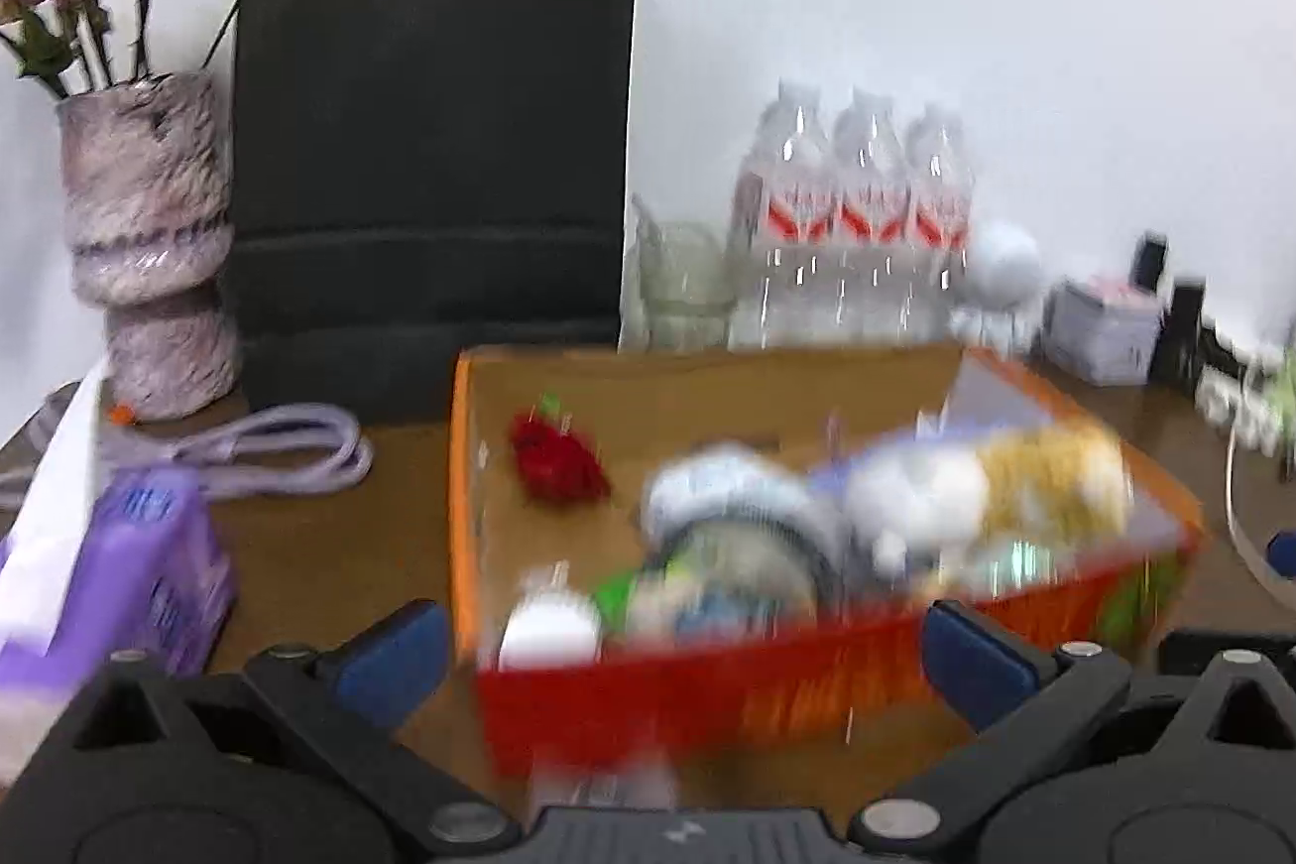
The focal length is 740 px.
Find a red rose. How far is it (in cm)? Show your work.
Pixel: (555, 458)
Edges: (526, 412), (578, 505)
Apparent size = √((578 − 526)² + (505 − 412)²) = 107 px
Real size ≈ 5.6 cm
Depth = focal length × real size / apparent size = 740 × 5.6 / 107 = 38.7 cm
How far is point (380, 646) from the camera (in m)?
0.109
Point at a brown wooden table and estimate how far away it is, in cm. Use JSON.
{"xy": [343, 542], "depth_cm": 35.2}
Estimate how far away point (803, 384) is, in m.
0.448
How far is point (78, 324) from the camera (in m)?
0.481
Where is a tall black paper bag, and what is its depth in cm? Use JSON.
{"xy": [432, 155], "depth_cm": 40.8}
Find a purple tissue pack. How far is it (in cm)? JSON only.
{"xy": [110, 582], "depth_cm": 20.1}
